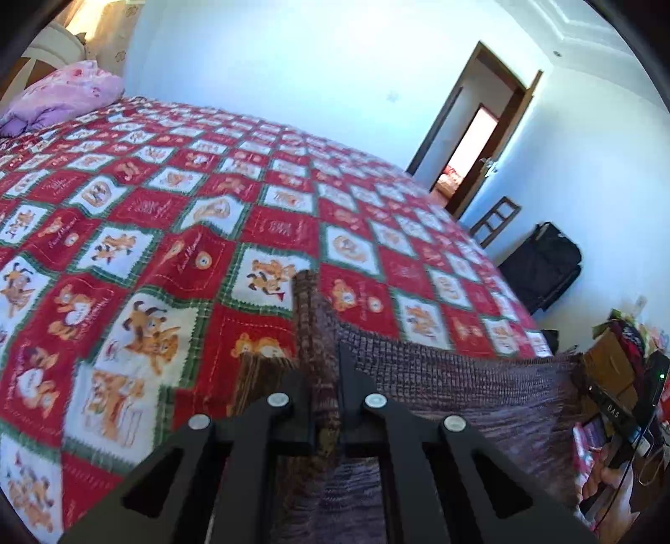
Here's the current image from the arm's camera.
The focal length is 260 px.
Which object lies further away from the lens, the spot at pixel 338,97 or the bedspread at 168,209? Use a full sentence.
From the camera's viewpoint, the farther of the spot at pixel 338,97 and the bedspread at 168,209 is the spot at pixel 338,97.

